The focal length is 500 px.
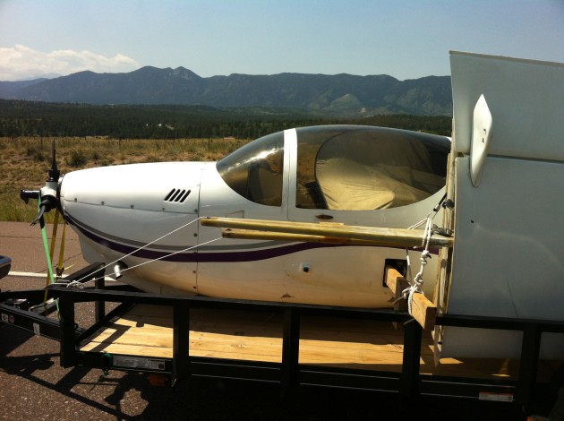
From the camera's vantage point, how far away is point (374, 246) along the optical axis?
13.0 ft

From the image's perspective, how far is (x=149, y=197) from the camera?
4.36m

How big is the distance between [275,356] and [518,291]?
5.66ft

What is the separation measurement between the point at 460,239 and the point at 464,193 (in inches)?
11.4

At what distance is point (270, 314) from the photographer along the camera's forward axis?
4.60 metres

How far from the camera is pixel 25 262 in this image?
793 centimetres

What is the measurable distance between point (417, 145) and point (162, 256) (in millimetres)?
2408

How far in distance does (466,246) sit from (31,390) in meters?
3.59

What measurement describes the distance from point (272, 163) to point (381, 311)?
5.51 feet

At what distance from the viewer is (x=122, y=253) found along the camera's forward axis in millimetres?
4508

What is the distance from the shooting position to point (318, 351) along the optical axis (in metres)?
3.88

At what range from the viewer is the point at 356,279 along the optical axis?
13.3ft

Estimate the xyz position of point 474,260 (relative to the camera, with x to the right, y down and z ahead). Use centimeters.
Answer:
(120, 31, 313)

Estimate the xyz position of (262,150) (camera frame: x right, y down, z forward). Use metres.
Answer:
(-0.17, -0.53, 4.40)

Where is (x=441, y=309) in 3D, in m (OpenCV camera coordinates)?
(1.05, 0.65, 3.30)

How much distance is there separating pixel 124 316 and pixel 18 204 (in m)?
12.7

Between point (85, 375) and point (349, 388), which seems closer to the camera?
point (349, 388)

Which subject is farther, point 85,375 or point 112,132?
point 112,132

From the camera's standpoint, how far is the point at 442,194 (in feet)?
13.2

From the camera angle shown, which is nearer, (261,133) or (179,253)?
(179,253)

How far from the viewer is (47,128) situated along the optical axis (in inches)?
2749

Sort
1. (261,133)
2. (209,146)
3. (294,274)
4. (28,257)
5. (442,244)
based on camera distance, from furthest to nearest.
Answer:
(261,133) > (209,146) > (28,257) > (294,274) > (442,244)

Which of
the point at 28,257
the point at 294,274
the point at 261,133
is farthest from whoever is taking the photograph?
the point at 261,133
